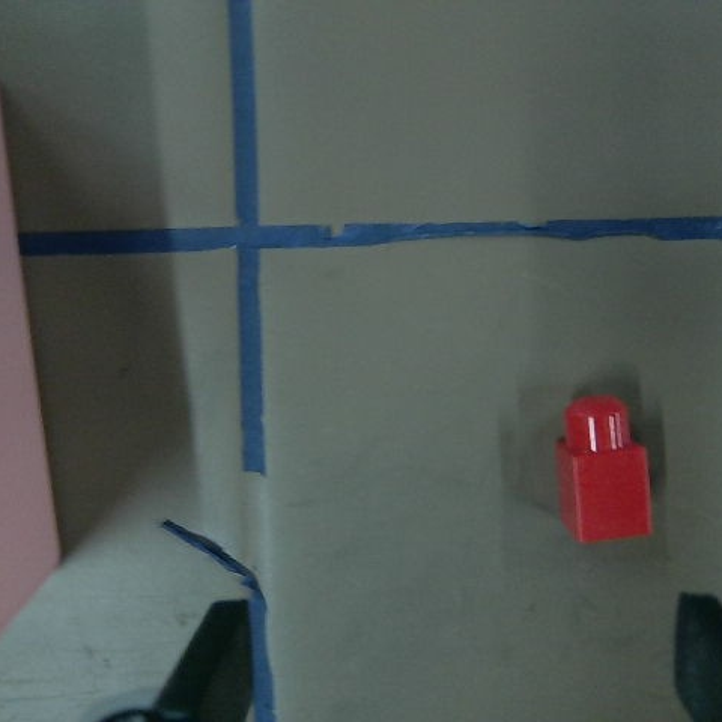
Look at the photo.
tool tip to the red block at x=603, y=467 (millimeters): 146
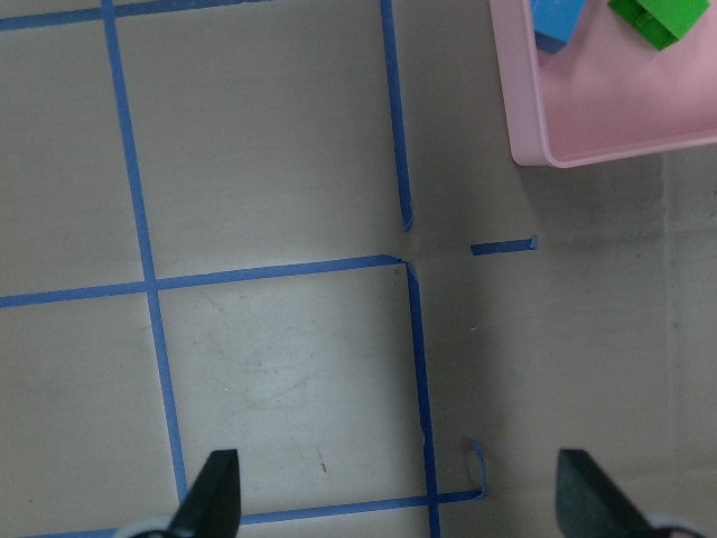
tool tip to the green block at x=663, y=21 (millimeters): 434
